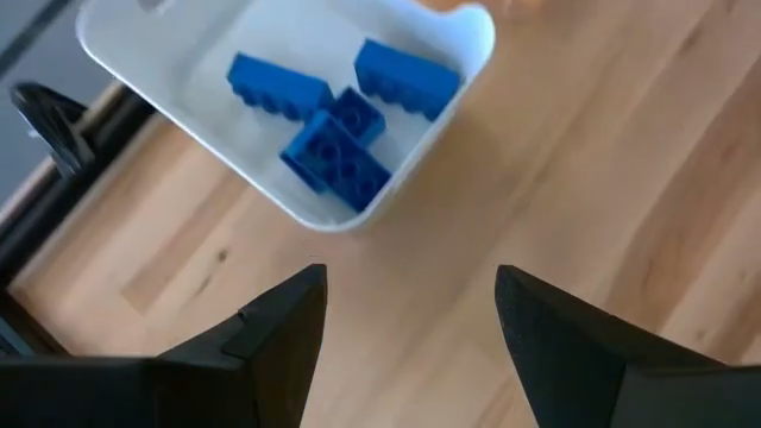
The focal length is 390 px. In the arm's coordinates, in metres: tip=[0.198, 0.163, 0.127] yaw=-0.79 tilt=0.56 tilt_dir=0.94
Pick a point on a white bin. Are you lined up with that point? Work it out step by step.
White bin: pixel (168, 46)
Spot straight below the gripper: (422, 291)
Error right in the picture ~ -0.167 m
Error up in the picture ~ 0.163 m
Picture right, in the arm's axes = (cos(yaw), sin(yaw)) = (cos(-0.79), sin(-0.79)) = (0.704, -0.710)
Picture up, in the arm's axes = (-sin(yaw), cos(yaw)) = (0.710, 0.704)
Move = error right * picture right + error up * picture up = -0.167 * (0.704, -0.710) + 0.163 * (0.710, 0.704) = (-0.002, 0.233) m
New position = tip + move = (0.198, 0.163) + (-0.002, 0.233) = (0.196, 0.396) m
Length of the move = sqrt((-0.002)**2 + 0.233**2) = 0.233 m
Lined up (within 0.02 m)? 0.233 >= 0.02, so no
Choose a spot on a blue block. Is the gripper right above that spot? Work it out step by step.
Blue block: pixel (413, 82)
Spot straight below the gripper: (422, 291)
Error right in the picture ~ -0.003 m
Error up in the picture ~ 0.124 m
Picture right, in the arm's axes = (cos(yaw), sin(yaw)) = (cos(-0.79), sin(-0.79)) = (0.704, -0.710)
Picture up, in the arm's axes = (-sin(yaw), cos(yaw)) = (0.710, 0.704)
Move = error right * picture right + error up * picture up = -0.003 * (0.704, -0.710) + 0.124 * (0.710, 0.704) = (0.086, 0.089) m
New position = tip + move = (0.198, 0.163) + (0.086, 0.089) = (0.284, 0.252) m
Length of the move = sqrt(0.086**2 + 0.089**2) = 0.124 m
Lined up (within 0.02 m)? 0.124 >= 0.02, so no
